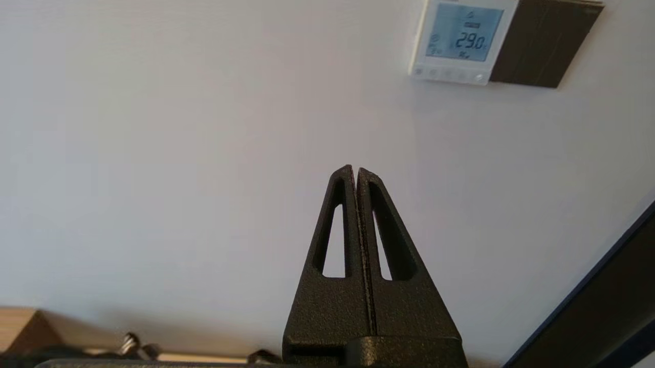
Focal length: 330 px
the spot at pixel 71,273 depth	22.2 inches.
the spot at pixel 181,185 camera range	17.7 inches.
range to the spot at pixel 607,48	13.5 inches.
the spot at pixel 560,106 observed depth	15.1 inches.
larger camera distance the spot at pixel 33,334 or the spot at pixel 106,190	The spot at pixel 33,334.
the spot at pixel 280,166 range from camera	17.0 inches.
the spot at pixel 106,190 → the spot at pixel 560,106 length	23.2 inches.
